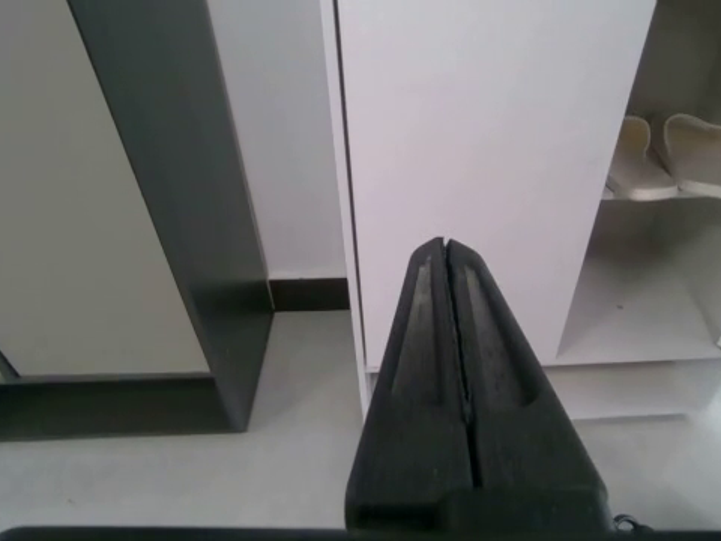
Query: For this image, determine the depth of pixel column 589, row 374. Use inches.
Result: about 28.4in
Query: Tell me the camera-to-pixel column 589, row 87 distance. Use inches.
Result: about 16.0in
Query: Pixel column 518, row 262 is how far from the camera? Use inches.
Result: about 20.8in
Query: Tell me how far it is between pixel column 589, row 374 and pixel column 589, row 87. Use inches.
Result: about 18.4in
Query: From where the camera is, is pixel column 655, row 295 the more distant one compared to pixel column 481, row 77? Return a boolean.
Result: true
